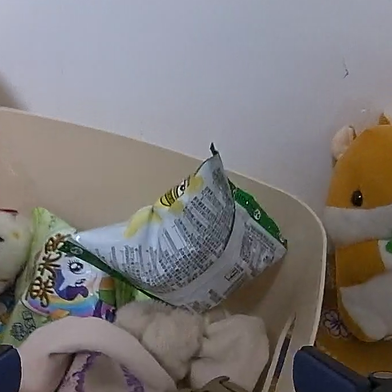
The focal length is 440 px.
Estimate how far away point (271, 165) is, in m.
0.348
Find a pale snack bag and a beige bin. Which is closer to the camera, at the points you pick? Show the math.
Pale snack bag: pixel (188, 243), depth ≈ 20.6 cm
Beige bin: pixel (108, 147), depth ≈ 29.3 cm
Compare the depths: 20.6 < 29.3
Answer: pale snack bag
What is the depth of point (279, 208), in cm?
25.7
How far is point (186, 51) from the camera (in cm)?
30.7
